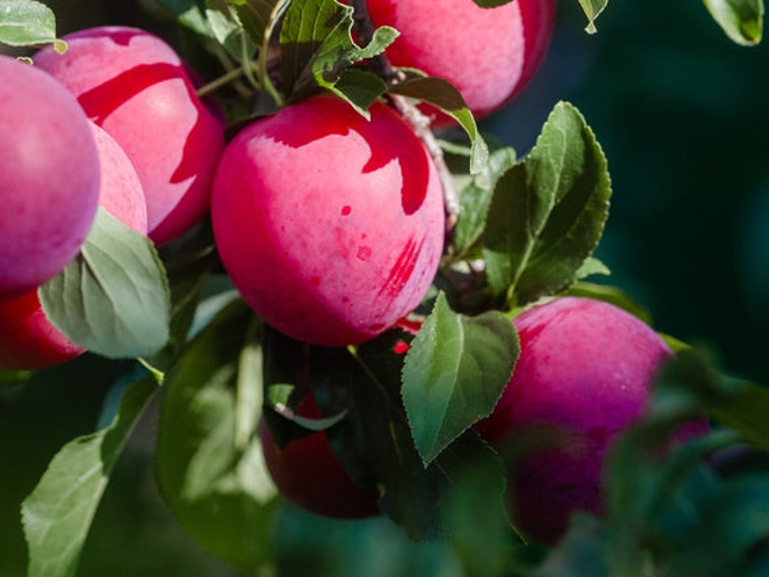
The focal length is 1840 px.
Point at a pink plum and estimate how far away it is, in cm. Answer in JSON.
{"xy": [328, 219], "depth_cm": 33.9}
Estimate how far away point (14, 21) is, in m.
0.309
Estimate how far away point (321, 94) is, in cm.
35.2
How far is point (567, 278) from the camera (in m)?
0.359
